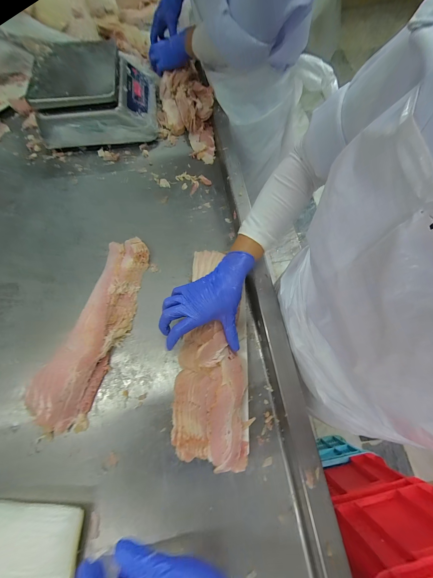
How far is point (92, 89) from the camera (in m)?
0.502
